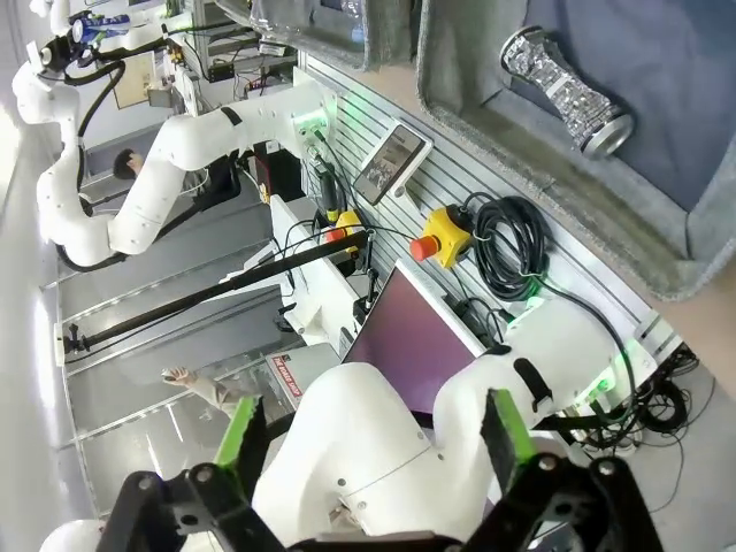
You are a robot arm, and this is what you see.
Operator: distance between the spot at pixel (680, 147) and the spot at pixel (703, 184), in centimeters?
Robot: My estimate is 3.1 centimeters.
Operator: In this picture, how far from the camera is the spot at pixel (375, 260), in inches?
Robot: I'd estimate 40.6 inches.
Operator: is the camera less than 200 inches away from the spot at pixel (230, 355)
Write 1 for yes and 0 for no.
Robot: 1
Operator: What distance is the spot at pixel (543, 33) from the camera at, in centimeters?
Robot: Approximately 26.3 centimeters.
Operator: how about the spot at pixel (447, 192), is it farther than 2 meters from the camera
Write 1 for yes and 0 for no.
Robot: 0
